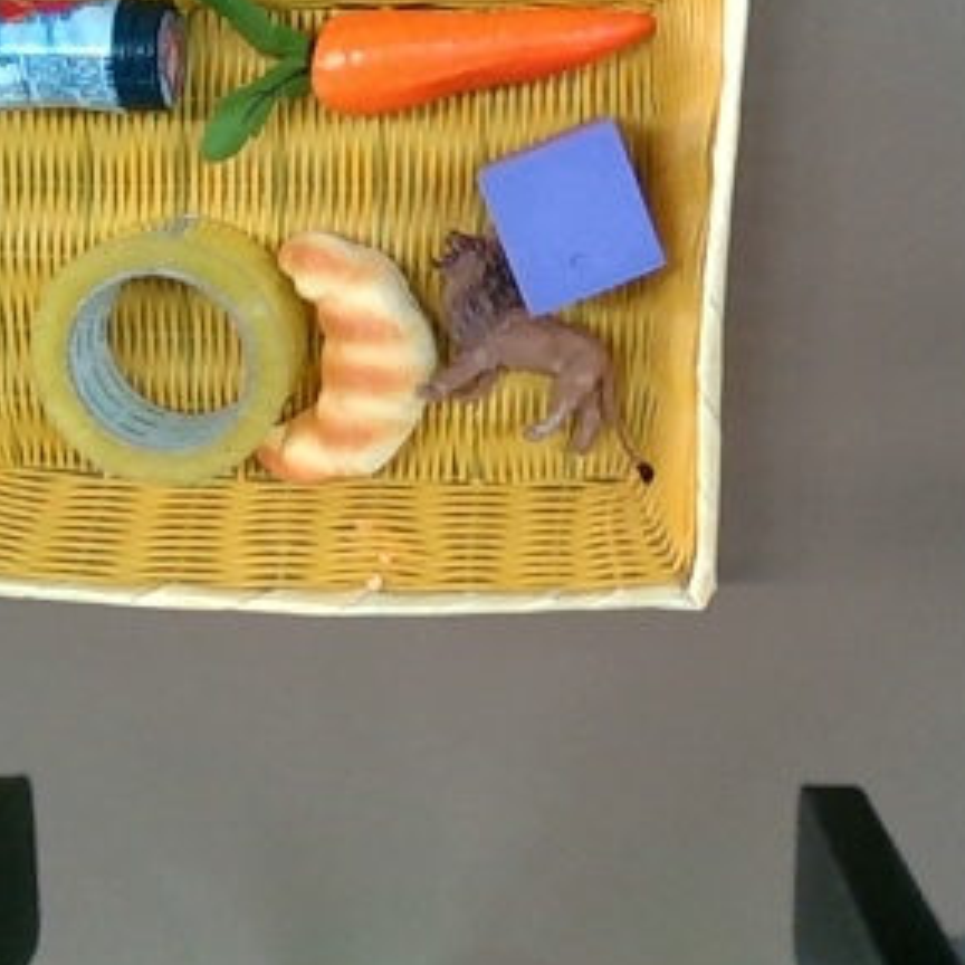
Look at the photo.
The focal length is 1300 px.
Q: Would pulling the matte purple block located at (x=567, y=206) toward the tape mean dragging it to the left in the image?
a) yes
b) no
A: a
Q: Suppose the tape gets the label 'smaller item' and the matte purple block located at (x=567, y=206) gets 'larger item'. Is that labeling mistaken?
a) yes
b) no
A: a
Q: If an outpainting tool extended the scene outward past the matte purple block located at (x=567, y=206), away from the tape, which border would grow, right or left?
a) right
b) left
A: a
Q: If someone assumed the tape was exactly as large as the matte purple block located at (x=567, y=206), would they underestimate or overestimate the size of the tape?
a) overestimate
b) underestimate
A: b
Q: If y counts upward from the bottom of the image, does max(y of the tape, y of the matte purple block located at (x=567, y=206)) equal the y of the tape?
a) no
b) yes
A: a
